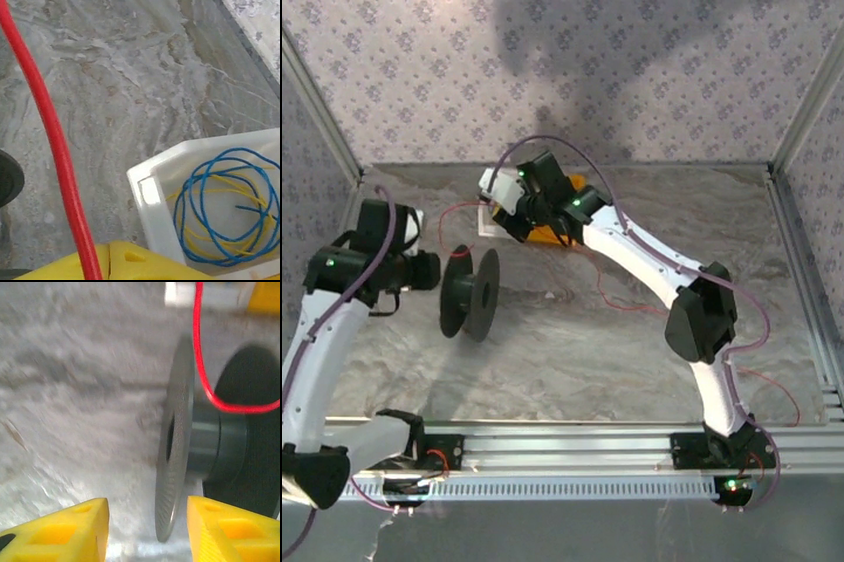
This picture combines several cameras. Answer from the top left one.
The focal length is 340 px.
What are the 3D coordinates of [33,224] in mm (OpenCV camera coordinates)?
(-101, 80, 308)

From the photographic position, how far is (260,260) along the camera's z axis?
0.334m

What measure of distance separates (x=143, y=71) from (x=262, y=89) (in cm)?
16.9

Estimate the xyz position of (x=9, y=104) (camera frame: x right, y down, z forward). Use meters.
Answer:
(-0.143, -0.039, 0.355)

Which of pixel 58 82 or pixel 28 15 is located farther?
pixel 28 15

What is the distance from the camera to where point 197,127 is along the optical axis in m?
0.415

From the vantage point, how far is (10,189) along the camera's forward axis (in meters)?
0.221

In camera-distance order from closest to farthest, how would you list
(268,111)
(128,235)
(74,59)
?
(128,235) < (74,59) < (268,111)

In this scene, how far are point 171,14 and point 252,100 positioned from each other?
170 millimetres

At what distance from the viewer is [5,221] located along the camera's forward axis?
0.991 feet

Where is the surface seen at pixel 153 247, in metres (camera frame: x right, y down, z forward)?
(0.011, 0.095, 0.301)

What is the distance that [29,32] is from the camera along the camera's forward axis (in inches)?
15.95

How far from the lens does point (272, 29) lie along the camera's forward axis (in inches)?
18.85

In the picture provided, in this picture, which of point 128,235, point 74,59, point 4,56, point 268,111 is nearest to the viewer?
point 128,235

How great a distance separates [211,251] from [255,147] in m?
0.109

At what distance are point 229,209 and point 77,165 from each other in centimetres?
16.8

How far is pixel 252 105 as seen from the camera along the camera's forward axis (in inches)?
17.97

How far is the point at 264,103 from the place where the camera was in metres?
0.464

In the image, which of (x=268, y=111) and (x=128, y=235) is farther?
(x=268, y=111)

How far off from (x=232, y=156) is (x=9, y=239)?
0.228 m

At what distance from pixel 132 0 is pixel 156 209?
12.52 inches

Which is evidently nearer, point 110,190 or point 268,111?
point 110,190

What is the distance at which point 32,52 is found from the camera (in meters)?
0.392
